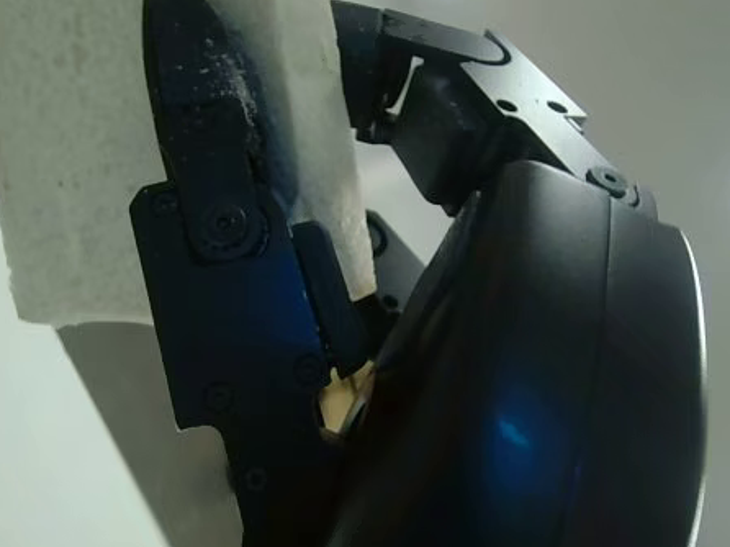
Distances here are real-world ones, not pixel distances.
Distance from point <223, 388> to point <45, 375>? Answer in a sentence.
It's about 567 mm.
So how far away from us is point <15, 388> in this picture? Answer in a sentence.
Point <15, 388> sits about 470 mm away.
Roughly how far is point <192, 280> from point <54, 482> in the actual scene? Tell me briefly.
Looks like 536 mm.
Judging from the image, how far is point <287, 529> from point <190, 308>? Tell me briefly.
About 35 mm, straight-line.
